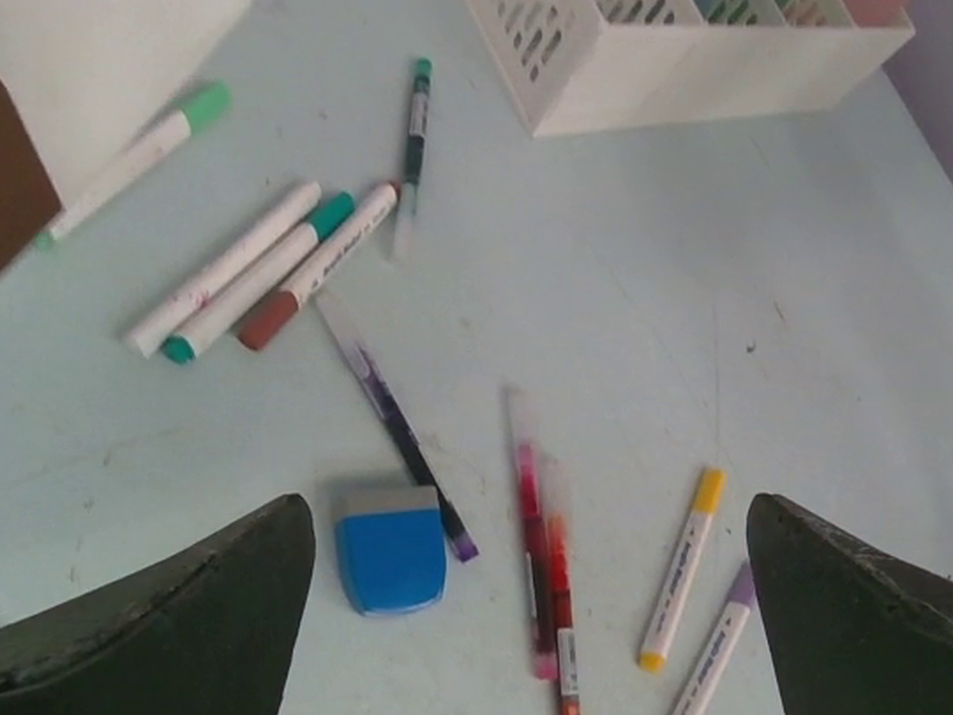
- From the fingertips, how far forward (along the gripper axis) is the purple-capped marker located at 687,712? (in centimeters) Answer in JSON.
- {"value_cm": 4.4}
